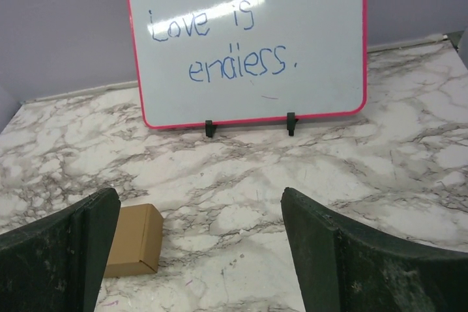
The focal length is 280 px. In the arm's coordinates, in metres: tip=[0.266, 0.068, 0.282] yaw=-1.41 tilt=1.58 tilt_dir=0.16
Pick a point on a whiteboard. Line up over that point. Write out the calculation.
Whiteboard: pixel (244, 61)
Going straight down, the gripper lands at: (267, 311)
Gap right in the image ≈ 0.024 m (measured in the arm's xy plane; from this camera angle, the point appears left of the landing spot)
Gap up in the image ≈ 0.374 m
Image right, in the arm's axes = (cos(yaw), sin(yaw)) = (cos(-1.41), sin(-1.41)) = (0.160, -0.987)
Image up, in the arm's axes = (-sin(yaw), cos(yaw)) = (0.987, 0.160)
Move = gap right × image right + gap up × image up = 0.024 × (0.160, -0.987) + 0.374 × (0.987, 0.160) = (0.373, 0.036) m
Goal = tip + move = (0.266, 0.068) + (0.373, 0.036) = (0.639, 0.104) m
Distance to move = √(0.373² + 0.036²) = 0.375 m
Lined up before moving (within 0.02 m)? 0.375 ≥ 0.02, so no
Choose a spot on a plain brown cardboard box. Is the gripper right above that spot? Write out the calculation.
Plain brown cardboard box: pixel (133, 258)
Going straight down, the gripper lands at: (267, 311)
Gap right in the image ≈ -0.169 m
Gap up in the image ≈ 0.064 m
Image right, in the arm's axes = (cos(yaw), sin(yaw)) = (cos(-1.41), sin(-1.41)) = (0.160, -0.987)
Image up, in the arm's axes = (-sin(yaw), cos(yaw)) = (0.987, 0.160)
Move = gap right × image right + gap up × image up = -0.169 × (0.160, -0.987) + 0.064 × (0.987, 0.160) = (0.036, 0.177) m
Goal = tip + move = (0.266, 0.068) + (0.036, 0.177) = (0.302, 0.245) m
Distance to move = √(0.036² + 0.177²) = 0.181 m
Lined up (within 0.02 m)? 0.181 ≥ 0.02, so no
